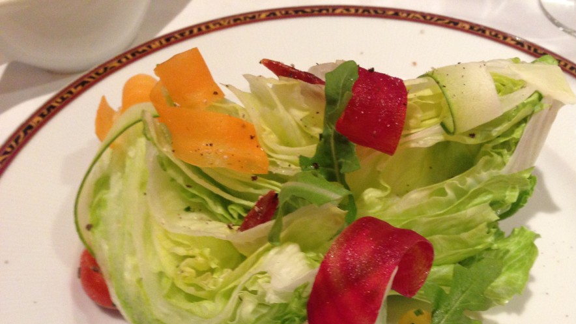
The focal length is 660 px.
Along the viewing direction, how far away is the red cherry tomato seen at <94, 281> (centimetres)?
20.4
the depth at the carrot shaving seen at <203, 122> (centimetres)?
17.9
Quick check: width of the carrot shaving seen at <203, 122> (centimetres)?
2.0
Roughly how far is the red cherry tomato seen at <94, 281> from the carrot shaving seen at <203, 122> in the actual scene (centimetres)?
6.4
